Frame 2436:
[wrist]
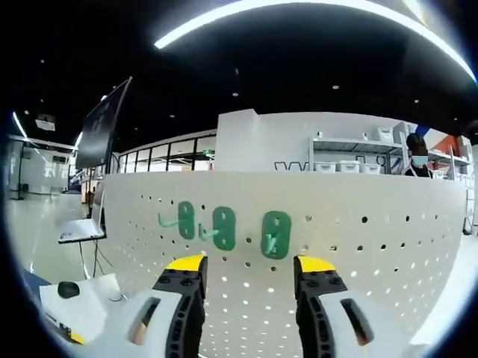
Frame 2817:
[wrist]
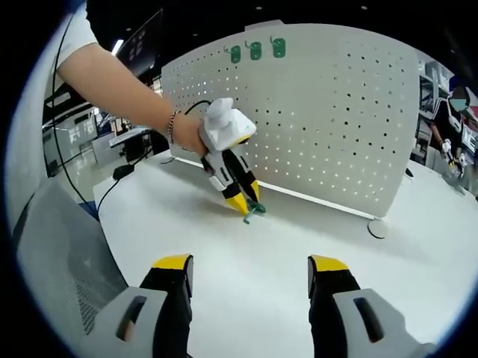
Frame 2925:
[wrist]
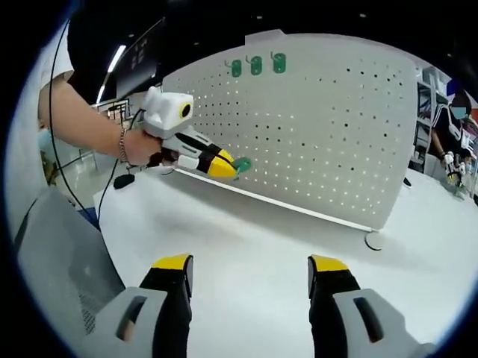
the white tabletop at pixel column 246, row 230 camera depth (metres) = 0.30
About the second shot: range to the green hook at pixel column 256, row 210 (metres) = 0.31
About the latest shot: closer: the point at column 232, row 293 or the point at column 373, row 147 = point at column 232, row 293
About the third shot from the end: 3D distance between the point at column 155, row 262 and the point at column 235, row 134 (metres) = 2.77
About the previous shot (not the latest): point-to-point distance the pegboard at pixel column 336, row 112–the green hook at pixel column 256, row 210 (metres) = 0.24
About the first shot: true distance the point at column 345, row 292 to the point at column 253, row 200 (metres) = 0.11
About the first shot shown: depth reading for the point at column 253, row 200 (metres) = 0.14
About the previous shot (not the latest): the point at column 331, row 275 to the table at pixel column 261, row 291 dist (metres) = 0.13
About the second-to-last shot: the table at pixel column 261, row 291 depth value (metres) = 0.17
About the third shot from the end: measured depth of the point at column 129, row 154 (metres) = 4.71
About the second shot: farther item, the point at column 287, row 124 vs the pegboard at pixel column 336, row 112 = point at column 287, row 124
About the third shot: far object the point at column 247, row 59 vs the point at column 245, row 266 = point at column 247, row 59
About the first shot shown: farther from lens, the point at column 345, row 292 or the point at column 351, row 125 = point at column 351, row 125
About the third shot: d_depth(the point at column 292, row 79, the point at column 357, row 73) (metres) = 0.07
